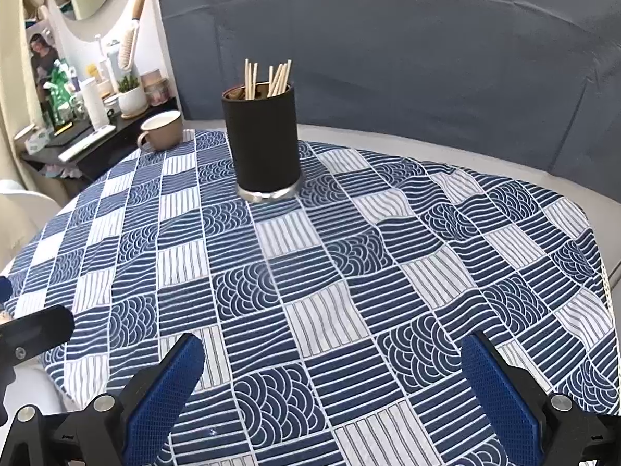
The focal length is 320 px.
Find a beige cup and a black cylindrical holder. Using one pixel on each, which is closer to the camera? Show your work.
Beige cup: at (162, 130), depth ~ 61.5 cm
Black cylindrical holder: at (261, 125), depth ~ 41.0 cm
Comparison: 41.0 < 61.5
Closer: black cylindrical holder
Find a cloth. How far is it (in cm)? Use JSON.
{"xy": [333, 427], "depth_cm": 25.0}
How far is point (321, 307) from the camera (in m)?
0.340
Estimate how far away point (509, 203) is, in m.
0.460
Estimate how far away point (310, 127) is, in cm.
68.0
